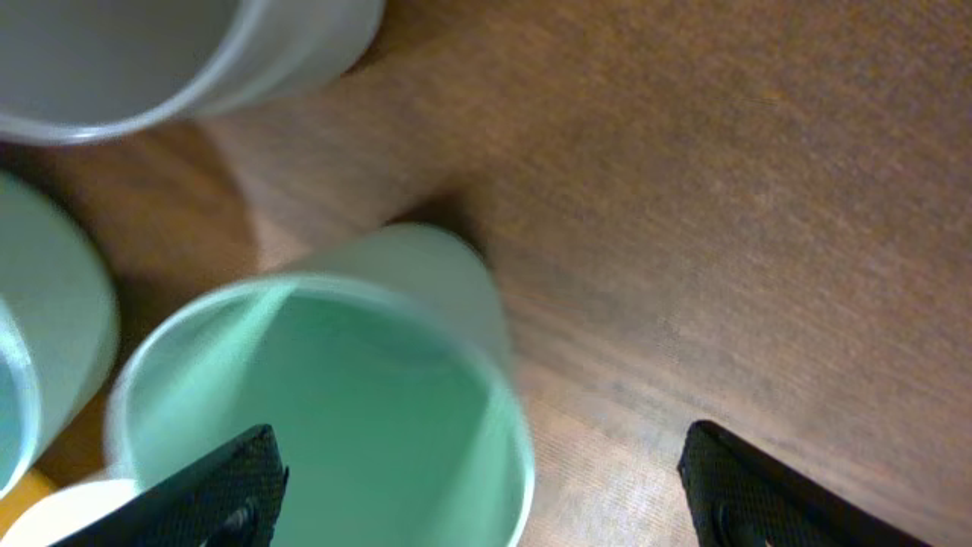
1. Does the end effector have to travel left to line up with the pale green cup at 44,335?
Yep
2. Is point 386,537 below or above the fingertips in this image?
Below
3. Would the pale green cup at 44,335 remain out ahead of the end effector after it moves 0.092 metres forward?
Nope
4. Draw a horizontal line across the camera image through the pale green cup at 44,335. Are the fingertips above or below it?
Below
